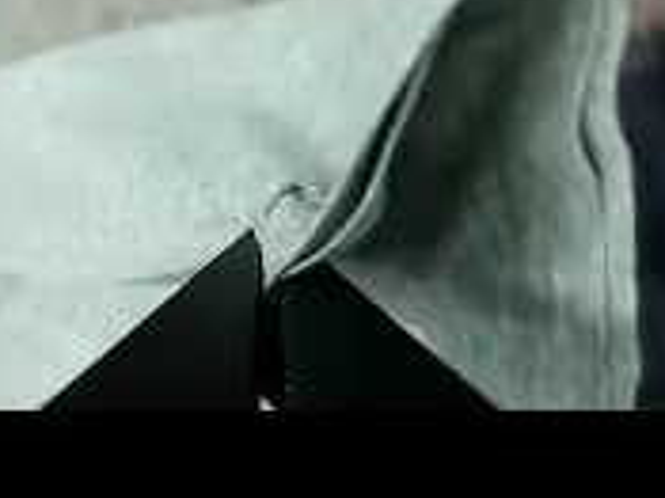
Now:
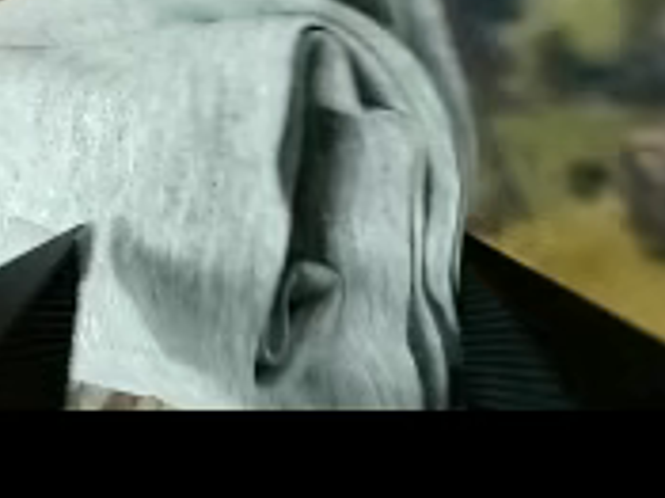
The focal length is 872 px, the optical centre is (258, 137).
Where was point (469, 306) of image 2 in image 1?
on the gripper
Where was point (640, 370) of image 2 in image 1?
on the gripper
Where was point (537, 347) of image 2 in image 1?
on the gripper
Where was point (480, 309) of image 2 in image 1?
on the gripper
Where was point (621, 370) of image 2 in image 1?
on the gripper
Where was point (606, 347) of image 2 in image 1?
on the gripper
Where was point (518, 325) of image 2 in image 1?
on the gripper
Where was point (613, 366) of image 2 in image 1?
on the gripper
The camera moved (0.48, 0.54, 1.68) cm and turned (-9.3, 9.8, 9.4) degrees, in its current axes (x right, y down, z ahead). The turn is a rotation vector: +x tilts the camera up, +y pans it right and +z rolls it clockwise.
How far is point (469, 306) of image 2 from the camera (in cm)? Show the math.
In image 1: it moves with the camera, so can't triangulate
Depth: about 14.1 cm
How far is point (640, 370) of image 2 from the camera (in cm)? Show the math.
In image 1: it moves with the camera, so can't triangulate
Depth: about 11.1 cm
